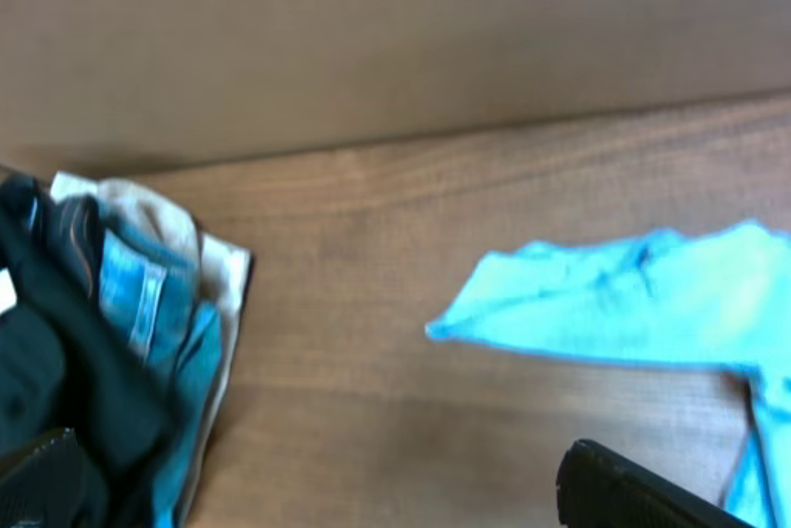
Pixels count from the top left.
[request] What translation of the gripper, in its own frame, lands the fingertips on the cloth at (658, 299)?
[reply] 15.3 centimeters right, 3.7 centimeters down and 13.1 centimeters forward
